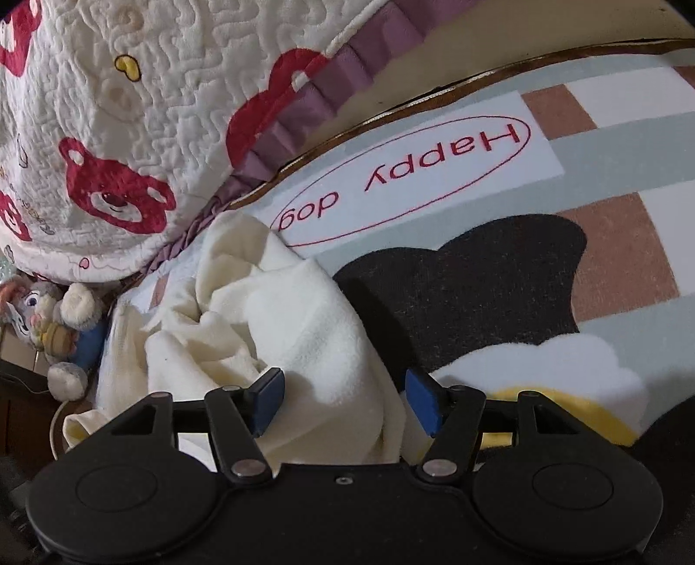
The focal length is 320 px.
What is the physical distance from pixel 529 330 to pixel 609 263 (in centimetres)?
6.4

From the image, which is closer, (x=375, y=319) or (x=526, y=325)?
(x=526, y=325)

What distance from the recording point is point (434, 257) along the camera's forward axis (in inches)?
8.23

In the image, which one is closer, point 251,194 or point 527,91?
point 527,91

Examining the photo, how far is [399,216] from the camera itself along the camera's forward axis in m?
0.24

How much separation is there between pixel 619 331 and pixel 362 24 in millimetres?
298

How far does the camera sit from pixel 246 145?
0.35 meters

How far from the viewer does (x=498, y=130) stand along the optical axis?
0.21 meters

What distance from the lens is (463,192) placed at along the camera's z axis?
0.704ft

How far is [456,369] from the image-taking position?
172 mm

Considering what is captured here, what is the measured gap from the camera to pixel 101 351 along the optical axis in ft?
2.39

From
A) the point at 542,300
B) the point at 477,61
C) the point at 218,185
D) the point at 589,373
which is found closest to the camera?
the point at 589,373

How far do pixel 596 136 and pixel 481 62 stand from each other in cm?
13.8

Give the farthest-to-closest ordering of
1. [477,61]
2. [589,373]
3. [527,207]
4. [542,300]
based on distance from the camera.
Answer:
1. [477,61]
2. [527,207]
3. [542,300]
4. [589,373]

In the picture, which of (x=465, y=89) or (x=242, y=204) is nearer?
(x=465, y=89)

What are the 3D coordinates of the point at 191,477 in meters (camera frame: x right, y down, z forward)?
(-0.029, 0.034, 0.050)

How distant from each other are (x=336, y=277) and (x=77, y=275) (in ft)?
2.58

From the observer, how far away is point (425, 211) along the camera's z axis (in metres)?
0.23

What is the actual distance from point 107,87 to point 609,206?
0.49 meters

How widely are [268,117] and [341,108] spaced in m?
0.08

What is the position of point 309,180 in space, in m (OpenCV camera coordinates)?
(-0.039, -0.132, 0.339)

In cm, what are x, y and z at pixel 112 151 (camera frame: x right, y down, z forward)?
(-33.0, -21.2, 33.6)

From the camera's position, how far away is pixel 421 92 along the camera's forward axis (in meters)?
0.27
